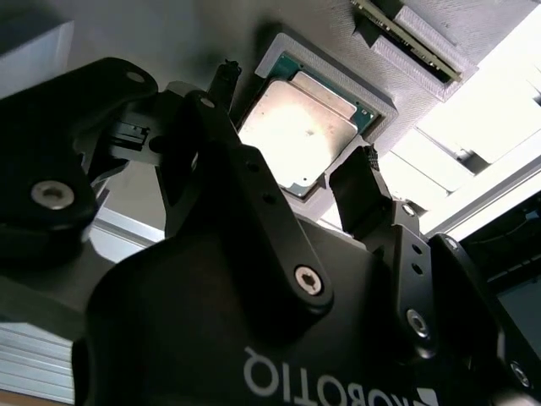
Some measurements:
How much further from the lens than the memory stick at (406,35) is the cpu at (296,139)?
4.6 centimetres.
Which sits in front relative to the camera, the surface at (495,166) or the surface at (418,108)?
The surface at (418,108).
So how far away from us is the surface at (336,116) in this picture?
13.8 centimetres.
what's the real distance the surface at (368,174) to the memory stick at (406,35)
5.7 centimetres.
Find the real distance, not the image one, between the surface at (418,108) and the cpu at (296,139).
5.6 centimetres.
